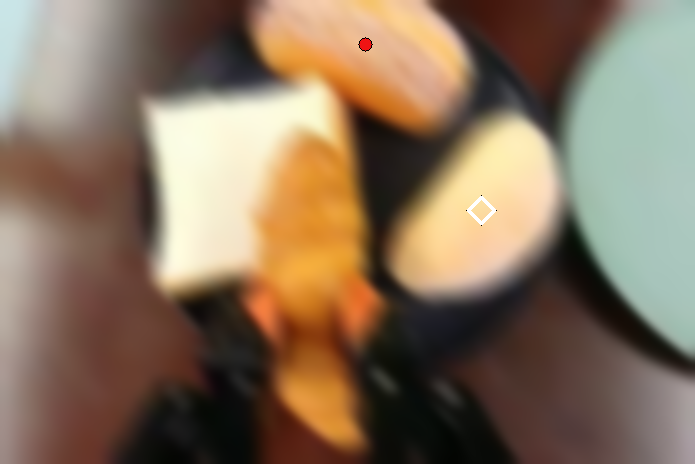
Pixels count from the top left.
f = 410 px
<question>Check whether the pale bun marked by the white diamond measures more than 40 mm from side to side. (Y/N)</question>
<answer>Y</answer>
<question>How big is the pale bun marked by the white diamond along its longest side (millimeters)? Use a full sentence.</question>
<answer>The physical length of the pale bun marked by the white diamond comes to roughly 104 mm.</answer>
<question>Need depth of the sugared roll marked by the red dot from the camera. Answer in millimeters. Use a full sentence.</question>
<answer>The distance between the camera and the sugared roll marked by the red dot comes out to 227 mm.</answer>
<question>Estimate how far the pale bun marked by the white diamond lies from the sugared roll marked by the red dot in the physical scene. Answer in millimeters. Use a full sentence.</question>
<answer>The pale bun marked by the white diamond lies at a distance from the sugared roll marked by the red dot of about 110 mm.</answer>
